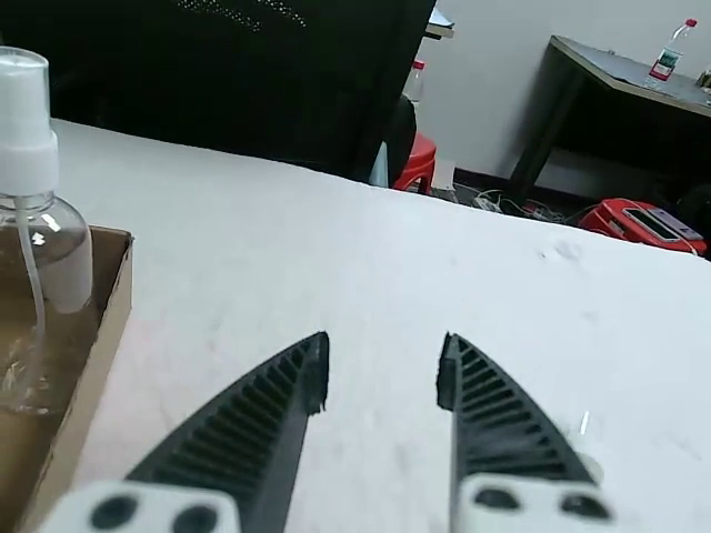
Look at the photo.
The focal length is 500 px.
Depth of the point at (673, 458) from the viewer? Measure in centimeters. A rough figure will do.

31

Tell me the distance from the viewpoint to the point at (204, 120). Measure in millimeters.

590

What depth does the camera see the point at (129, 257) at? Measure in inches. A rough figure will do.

10

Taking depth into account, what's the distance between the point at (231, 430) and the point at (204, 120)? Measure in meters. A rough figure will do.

0.56

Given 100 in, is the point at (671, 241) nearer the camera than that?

Yes.

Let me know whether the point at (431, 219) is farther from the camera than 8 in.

Yes.

